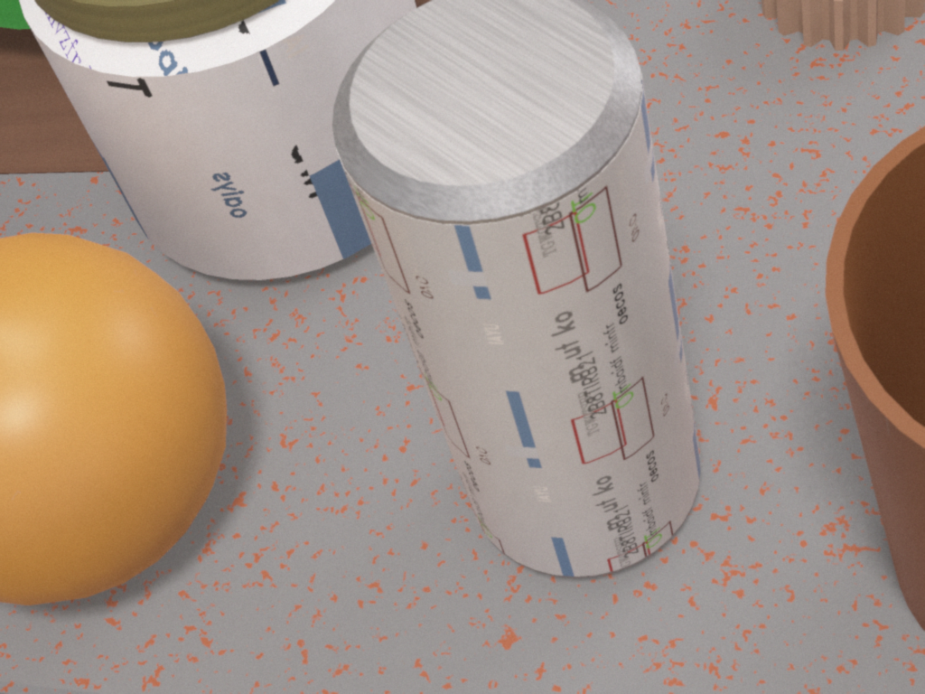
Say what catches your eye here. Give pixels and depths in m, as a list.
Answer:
- can (530, 270): 0.286 m

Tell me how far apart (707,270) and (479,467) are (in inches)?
4.01

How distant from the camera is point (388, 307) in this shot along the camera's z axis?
43.4cm

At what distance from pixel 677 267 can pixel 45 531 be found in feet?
0.546

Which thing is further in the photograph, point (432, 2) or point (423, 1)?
point (423, 1)

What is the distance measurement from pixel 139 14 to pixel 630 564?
15.9 centimetres

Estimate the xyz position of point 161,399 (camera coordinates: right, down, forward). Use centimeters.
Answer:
(-6.3, 1.1, 36.0)

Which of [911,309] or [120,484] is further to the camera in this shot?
[120,484]

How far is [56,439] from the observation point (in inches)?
13.69

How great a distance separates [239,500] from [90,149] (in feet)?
0.428

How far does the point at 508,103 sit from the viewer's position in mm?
283

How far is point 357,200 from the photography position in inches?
11.56

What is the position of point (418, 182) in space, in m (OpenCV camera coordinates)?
(-0.007, -0.026, 0.277)

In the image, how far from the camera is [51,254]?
0.369 metres

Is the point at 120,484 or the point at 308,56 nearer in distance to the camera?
the point at 120,484

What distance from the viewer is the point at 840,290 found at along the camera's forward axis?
0.291 metres

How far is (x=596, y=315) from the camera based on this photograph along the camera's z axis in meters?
0.303

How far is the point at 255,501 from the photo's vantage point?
16.10 inches
